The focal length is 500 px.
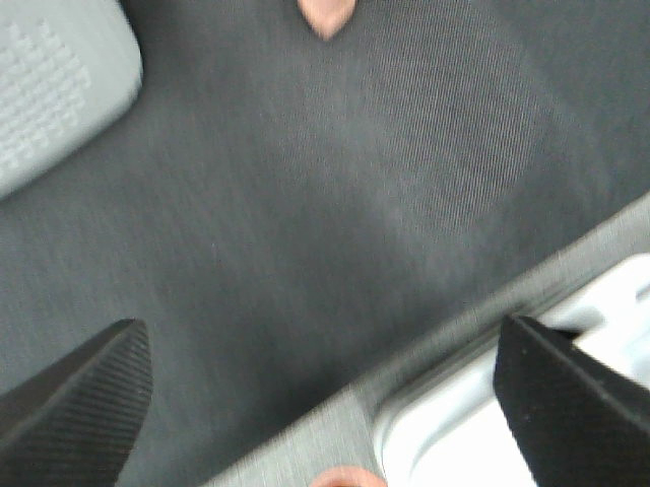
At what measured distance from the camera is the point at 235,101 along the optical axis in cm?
33.8

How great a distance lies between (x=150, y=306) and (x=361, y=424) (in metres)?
0.145

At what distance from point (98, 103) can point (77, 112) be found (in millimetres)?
13

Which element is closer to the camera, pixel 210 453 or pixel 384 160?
pixel 210 453

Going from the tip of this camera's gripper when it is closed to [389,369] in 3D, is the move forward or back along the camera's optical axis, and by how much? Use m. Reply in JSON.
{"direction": "forward", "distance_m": 0.181}

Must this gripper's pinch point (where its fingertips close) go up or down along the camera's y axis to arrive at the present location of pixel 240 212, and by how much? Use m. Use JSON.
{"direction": "up", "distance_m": 0.037}

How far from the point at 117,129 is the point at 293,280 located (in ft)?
0.506

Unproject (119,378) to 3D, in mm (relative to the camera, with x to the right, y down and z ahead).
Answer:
(-41, 32, 102)

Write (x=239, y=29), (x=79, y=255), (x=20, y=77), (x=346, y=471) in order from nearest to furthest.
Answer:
(x=20, y=77) → (x=346, y=471) → (x=79, y=255) → (x=239, y=29)

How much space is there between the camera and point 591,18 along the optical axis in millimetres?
352

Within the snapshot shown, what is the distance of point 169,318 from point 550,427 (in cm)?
25.3

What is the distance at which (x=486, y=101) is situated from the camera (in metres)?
0.339

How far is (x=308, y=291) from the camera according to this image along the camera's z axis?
0.312 meters

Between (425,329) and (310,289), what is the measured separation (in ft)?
0.244

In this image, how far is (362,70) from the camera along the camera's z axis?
0.344 metres

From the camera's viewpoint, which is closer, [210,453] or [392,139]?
[210,453]

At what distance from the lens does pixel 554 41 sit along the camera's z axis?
349mm

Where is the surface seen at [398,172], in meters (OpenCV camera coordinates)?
(0.049, -0.032, 0.329)

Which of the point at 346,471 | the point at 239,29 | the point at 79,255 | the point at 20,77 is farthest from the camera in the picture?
the point at 239,29

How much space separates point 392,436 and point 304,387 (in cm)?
5.7

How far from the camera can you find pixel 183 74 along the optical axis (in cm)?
34.2

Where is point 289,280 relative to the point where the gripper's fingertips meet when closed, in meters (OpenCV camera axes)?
(-0.021, 0.006, 0.192)

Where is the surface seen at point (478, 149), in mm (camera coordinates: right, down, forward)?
(103, -47, 331)

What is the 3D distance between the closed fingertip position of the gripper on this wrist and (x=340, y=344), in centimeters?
18.9

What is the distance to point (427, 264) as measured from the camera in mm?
316

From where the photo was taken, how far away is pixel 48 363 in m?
0.302

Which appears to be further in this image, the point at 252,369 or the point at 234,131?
the point at 234,131
